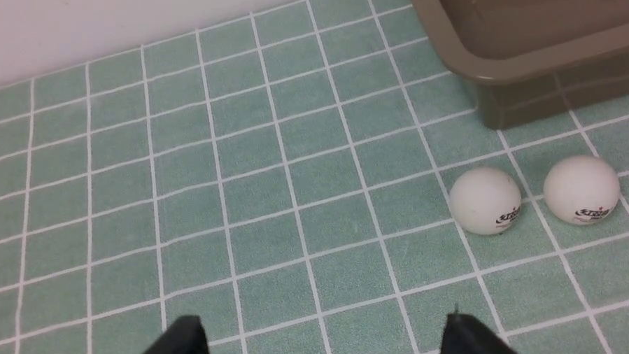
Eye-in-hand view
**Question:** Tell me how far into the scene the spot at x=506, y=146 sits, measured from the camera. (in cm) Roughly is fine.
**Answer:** Approx. 42 centimeters.

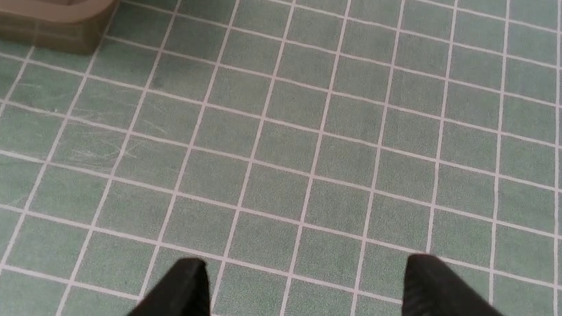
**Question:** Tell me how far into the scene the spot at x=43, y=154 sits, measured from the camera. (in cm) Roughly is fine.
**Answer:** Approx. 47 centimeters.

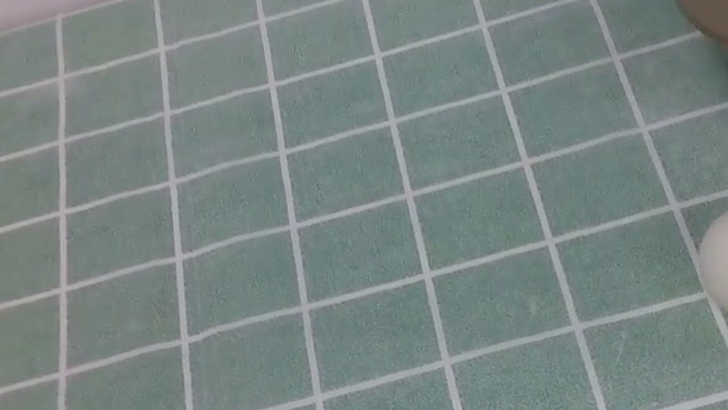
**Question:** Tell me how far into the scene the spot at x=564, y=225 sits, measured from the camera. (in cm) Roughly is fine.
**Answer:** Approx. 41 centimeters.

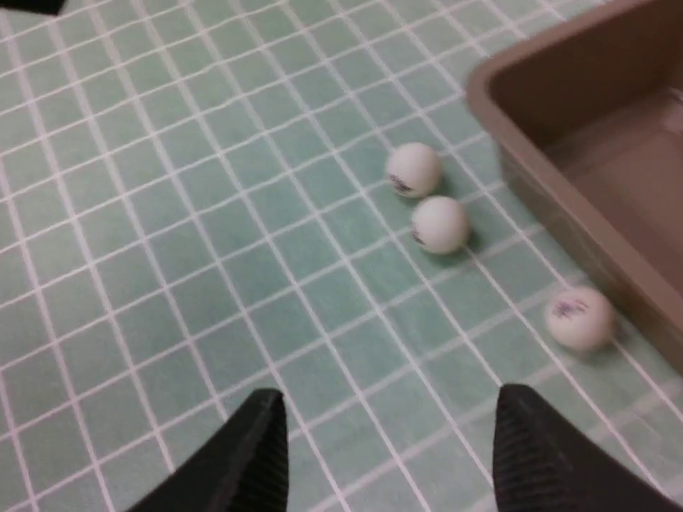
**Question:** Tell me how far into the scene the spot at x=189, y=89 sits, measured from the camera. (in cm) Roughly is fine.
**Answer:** Approx. 57 centimeters.

